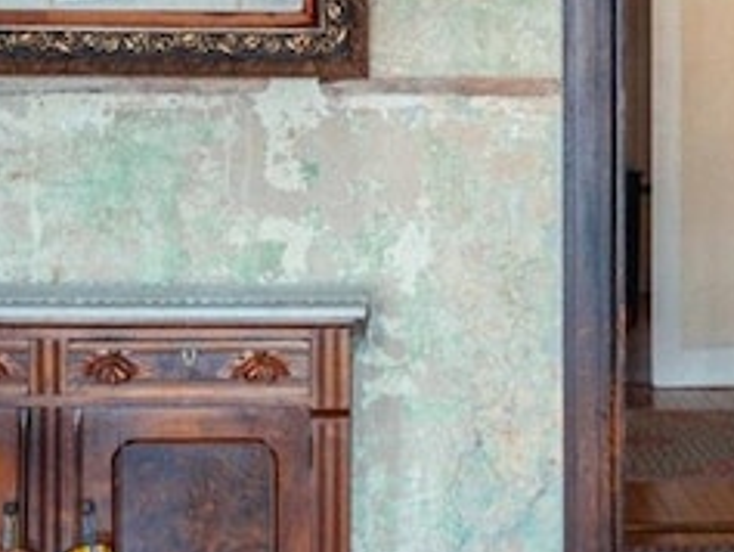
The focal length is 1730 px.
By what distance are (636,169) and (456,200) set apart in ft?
22.7

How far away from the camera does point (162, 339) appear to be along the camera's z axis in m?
3.57

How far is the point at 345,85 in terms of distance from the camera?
396 cm

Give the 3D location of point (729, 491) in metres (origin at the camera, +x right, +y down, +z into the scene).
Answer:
(1.37, 0.81, 6.55)

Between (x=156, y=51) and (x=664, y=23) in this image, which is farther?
(x=664, y=23)

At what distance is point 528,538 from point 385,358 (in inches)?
21.1

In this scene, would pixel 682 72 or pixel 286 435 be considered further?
pixel 682 72

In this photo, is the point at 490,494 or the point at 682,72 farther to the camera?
the point at 682,72

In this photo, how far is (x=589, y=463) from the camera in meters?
4.02

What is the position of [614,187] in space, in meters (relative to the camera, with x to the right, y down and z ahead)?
(0.57, -0.20, 3.95)

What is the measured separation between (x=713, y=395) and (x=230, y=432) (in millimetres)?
5351

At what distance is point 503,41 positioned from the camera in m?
3.96

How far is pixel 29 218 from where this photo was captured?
4.01 metres

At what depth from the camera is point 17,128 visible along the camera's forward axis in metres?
4.00

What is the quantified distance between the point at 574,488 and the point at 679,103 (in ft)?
16.1

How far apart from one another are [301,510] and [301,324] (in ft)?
1.26

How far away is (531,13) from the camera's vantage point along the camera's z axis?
3.95 m

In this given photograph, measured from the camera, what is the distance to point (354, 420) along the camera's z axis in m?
4.03

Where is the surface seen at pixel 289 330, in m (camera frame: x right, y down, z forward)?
(-0.16, 0.11, 3.57)

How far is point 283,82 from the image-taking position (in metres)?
3.96

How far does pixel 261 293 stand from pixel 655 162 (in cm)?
498
